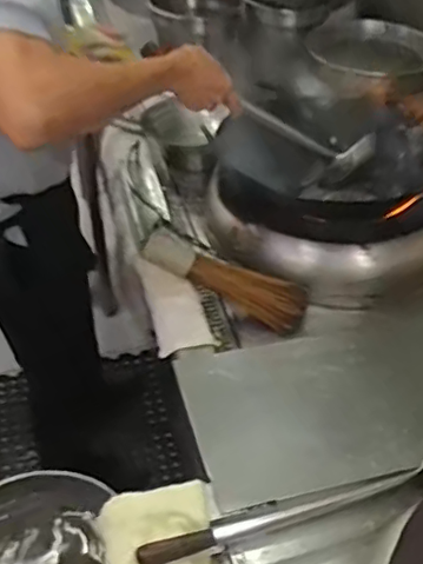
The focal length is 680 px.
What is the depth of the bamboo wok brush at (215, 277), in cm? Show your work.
Edge pixels: (142, 245), (303, 317)
Actual size across the view ≈ 30.2 cm
Size in pixels = √((303 − 142)² + (317 − 245)²) = 176 px
Distance from the camera = focal length × actual size ÷ size in pixels = 680 × 30.2 ÷ 176 = 116.7 cm
